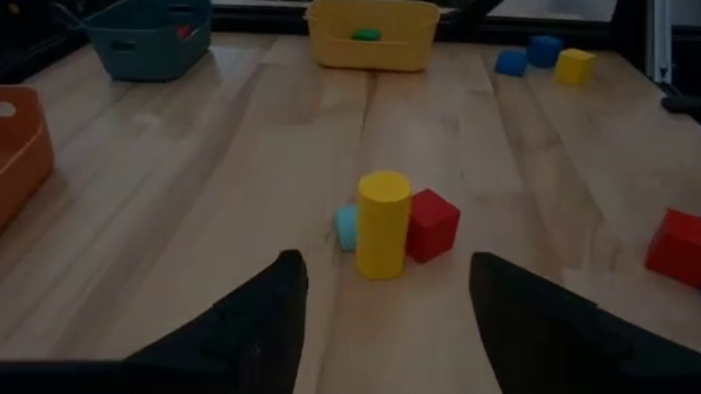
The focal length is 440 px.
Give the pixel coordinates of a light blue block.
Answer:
(348, 227)

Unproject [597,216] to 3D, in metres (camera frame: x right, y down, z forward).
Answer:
(0.176, 0.014, 0.312)

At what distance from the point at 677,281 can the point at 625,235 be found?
0.139 ft

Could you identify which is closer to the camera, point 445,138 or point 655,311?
point 655,311

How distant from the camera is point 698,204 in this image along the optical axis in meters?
0.33

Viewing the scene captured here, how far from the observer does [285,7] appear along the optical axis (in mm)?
665

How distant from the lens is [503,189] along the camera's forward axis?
0.34m

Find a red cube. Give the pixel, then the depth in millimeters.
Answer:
[433,223], 258 millimeters

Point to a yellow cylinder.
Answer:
(382,223)

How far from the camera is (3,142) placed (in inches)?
13.78

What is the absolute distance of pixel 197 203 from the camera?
32.0 centimetres

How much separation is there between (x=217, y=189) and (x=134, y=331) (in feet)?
0.42

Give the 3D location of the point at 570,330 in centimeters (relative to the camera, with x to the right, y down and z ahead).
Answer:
(3.4, 2.1, 6.8)

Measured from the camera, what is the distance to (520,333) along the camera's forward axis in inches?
3.22

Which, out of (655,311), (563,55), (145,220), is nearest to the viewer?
(655,311)

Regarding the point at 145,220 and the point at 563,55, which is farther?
the point at 563,55

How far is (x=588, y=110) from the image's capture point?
45.2cm

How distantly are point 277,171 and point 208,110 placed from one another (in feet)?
0.44

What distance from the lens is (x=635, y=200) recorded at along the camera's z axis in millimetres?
329

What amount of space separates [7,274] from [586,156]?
0.43 metres
